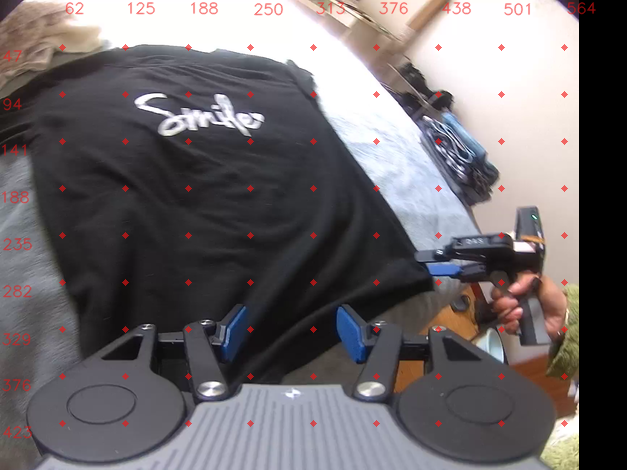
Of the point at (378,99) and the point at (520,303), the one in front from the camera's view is the point at (520,303).
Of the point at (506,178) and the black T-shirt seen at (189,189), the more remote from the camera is the point at (506,178).
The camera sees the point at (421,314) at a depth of 35.5 centimeters.
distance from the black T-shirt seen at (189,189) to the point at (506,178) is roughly 172.5 centimeters
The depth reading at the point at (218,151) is 26.7 centimeters.
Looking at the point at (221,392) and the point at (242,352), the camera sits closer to the point at (221,392).
